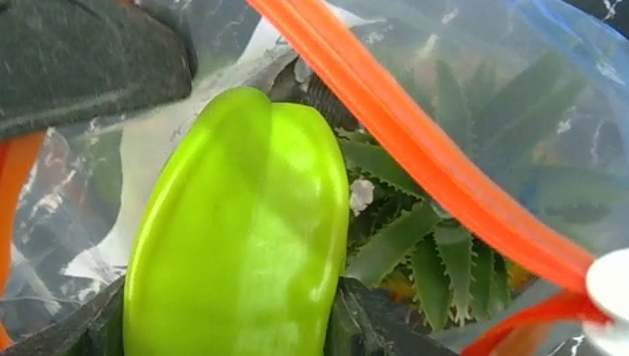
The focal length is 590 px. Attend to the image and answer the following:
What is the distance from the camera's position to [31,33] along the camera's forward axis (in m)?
0.103

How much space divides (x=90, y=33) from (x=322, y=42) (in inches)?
1.73

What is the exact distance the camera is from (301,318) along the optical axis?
125 millimetres

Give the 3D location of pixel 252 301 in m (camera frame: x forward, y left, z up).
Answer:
(0.123, 0.014, -0.026)

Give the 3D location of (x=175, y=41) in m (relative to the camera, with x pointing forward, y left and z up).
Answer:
(0.111, 0.027, 0.026)

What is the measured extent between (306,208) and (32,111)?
59 millimetres

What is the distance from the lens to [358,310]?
4.51 inches

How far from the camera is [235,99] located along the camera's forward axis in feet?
0.429

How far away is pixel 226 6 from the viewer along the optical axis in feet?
0.364

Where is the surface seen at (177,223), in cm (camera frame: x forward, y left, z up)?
(11.9, 2.9, -0.9)

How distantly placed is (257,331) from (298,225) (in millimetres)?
24

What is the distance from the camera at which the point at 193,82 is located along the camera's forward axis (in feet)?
0.390

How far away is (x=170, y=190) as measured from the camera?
0.391 feet

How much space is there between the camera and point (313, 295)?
0.415 ft

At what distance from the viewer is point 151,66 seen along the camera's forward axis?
110 mm

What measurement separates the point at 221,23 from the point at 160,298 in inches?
2.20
